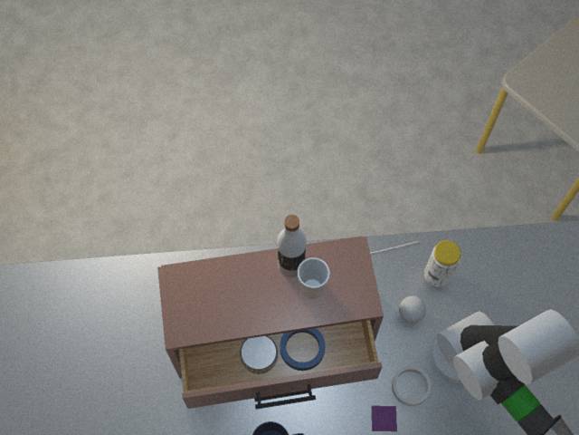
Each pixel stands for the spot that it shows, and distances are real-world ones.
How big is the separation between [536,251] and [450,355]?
434 millimetres

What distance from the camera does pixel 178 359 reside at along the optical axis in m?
1.822

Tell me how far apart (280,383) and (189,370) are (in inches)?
9.18

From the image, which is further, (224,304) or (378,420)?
(378,420)

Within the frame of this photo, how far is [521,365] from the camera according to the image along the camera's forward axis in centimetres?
149.4

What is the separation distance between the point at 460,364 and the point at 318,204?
1401 mm

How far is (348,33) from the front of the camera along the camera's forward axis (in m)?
3.342

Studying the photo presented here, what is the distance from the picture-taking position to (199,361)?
5.998ft

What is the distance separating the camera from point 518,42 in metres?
3.326

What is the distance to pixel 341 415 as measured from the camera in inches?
75.35

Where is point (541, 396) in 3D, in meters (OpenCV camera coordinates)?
(0.605, 0.429, 1.935)

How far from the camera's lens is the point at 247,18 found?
337.4cm

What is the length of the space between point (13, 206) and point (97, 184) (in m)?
0.317

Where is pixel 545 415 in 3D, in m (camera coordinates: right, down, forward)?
(0.514, 0.397, 1.620)

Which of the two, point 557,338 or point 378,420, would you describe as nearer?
point 557,338

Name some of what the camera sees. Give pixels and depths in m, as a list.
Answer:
- cup (313, 276): 1.773 m
- jar (442, 263): 1.917 m

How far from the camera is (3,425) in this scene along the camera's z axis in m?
1.902

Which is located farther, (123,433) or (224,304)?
(123,433)
